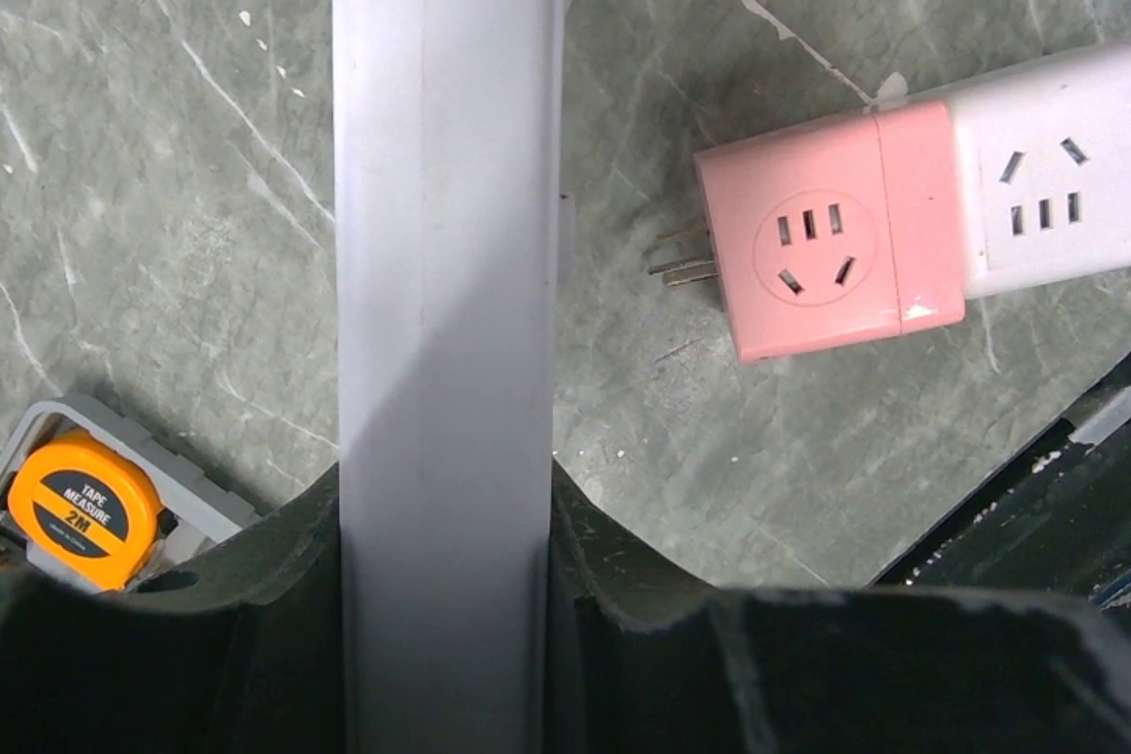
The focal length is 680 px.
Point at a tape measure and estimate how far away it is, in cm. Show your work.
Position in the image: (85, 503)
Endpoints: (23, 462), (152, 550)
Apparent size = sqrt((152 - 23)^2 + (550 - 462)^2) = 156 px
True size: about 6.0 cm
Distance from the camera = focal length * true size / apparent size = 680 * 6.0 / 156 = 26.2 cm
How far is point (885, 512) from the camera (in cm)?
26.9
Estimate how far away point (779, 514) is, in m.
0.273
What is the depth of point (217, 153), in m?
0.248
